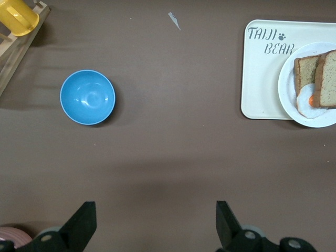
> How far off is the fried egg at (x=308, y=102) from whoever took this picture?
Depth: 53.7 centimeters.
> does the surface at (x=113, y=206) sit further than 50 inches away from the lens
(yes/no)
No
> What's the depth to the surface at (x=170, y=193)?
Around 57.3 centimeters.
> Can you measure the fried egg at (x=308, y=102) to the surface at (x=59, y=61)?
Straight line: 66.8 centimeters.
